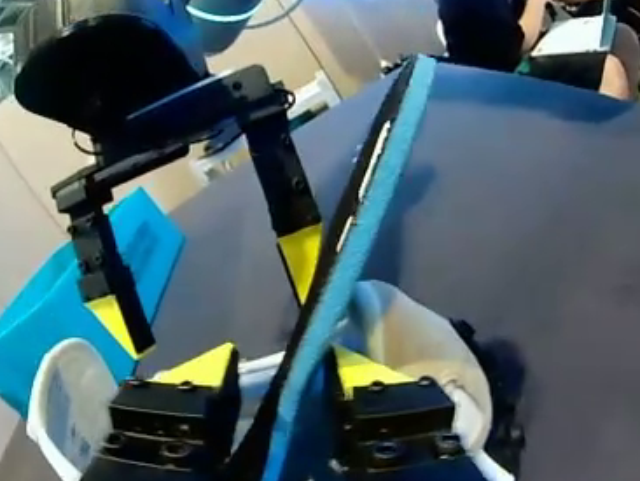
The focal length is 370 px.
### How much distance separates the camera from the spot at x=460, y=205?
About 0.327 m from the camera.

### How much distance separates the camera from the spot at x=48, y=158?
About 1.920 m from the camera.

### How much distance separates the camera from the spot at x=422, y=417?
About 0.077 m from the camera.

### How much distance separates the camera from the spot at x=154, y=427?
About 0.072 m from the camera.

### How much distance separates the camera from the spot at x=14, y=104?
About 1.694 m from the camera.

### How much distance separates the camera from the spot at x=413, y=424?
About 0.078 m from the camera.

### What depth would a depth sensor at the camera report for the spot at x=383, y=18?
Roughly 1.691 m from the viewpoint.

